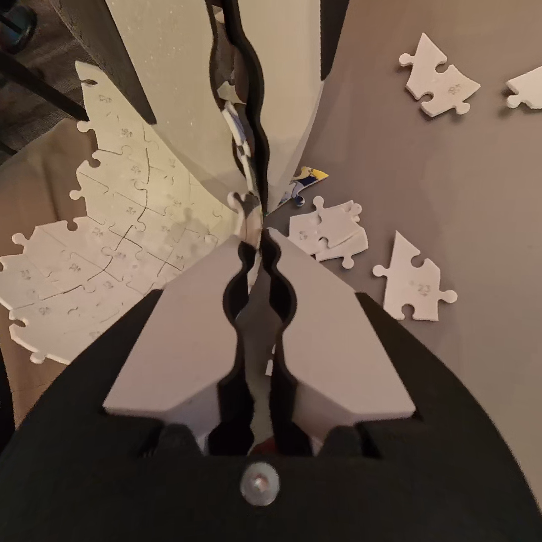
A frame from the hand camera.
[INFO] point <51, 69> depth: 141.7 centimeters.
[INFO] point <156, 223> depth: 18.0 centimeters.
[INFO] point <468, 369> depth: 14.3 centimeters.
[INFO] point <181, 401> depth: 6.5 centimeters.
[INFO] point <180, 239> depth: 18.0 centimeters.
